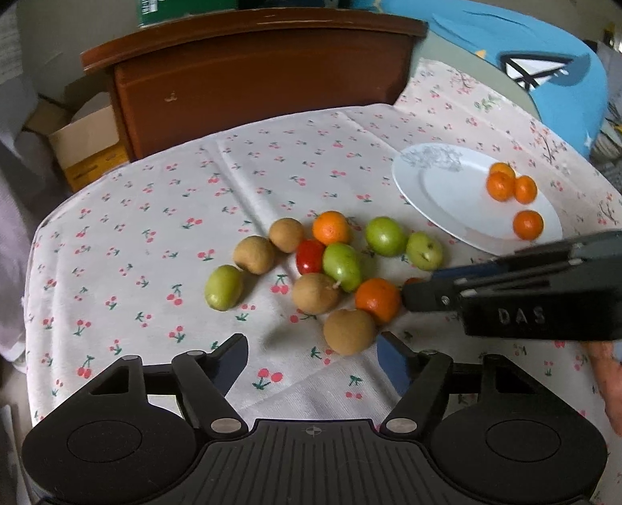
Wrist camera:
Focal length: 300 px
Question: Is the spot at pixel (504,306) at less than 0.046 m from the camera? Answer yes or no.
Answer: No

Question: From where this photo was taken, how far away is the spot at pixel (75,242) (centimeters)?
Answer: 23.5

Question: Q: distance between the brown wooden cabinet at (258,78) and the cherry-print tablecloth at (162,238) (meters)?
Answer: 0.251

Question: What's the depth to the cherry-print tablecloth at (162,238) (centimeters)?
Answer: 24.2

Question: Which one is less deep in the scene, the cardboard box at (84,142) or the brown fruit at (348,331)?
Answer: brown fruit

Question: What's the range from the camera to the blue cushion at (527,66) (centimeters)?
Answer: 25.9

